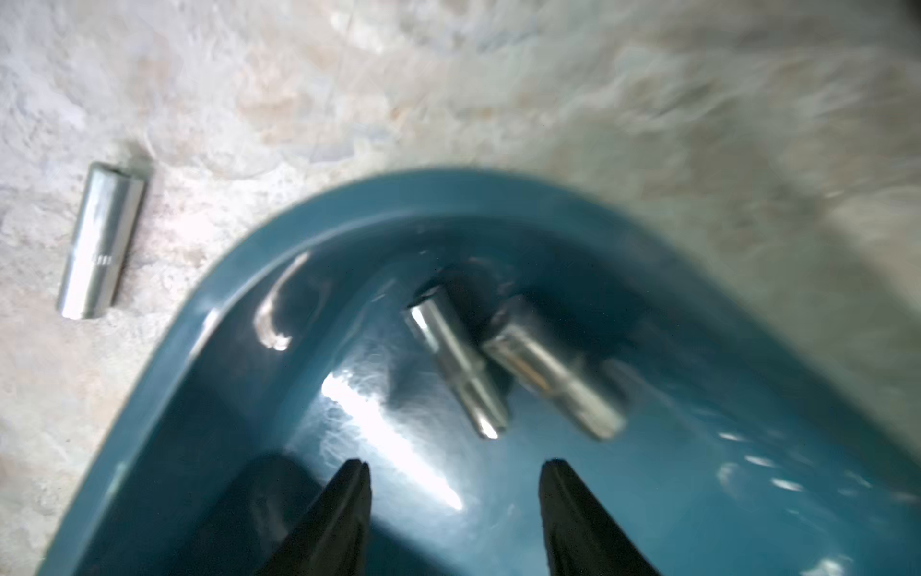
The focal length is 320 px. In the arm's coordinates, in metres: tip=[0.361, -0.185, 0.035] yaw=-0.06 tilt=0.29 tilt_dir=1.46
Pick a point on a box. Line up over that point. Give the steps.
Box: at (422, 519)
Going straight down, the gripper lands at: (454, 423)
Error right in the picture ~ -0.013 m
Error up in the picture ~ -0.039 m
Picture right, in the arm's axes = (cos(yaw), sin(yaw)) = (cos(-0.06), sin(-0.06)) = (0.998, -0.060)
Picture up, in the arm's axes = (-sin(yaw), cos(yaw)) = (0.060, 0.998)
Move = error right * picture right + error up * picture up = -0.013 * (0.998, -0.060) + (-0.039) * (0.060, 0.998) = (-0.015, -0.038) m
New position = tip + move = (0.361, -0.185) + (-0.015, -0.038) = (0.346, -0.223) m
Length of the move = sqrt((-0.015)**2 + (-0.038)**2) = 0.041 m
Lined up already (within 0.02 m)? 0.041 >= 0.02, so no
